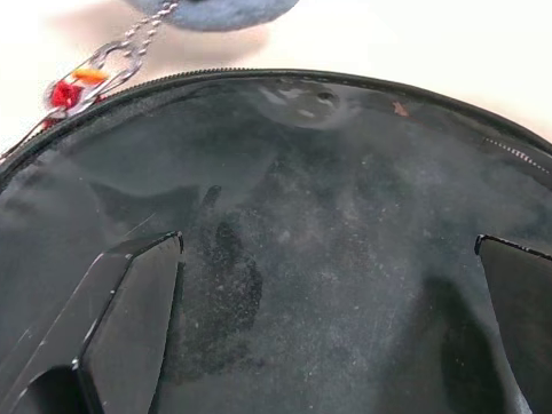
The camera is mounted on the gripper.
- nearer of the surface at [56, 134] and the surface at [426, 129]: The surface at [56, 134].
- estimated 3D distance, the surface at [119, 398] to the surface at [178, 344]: 3 cm.
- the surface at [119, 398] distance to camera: 7 cm.
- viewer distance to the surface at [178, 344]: 10 cm.
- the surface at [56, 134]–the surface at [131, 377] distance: 8 cm.
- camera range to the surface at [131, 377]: 7 cm.
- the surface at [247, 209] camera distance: 12 cm.
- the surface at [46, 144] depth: 13 cm.
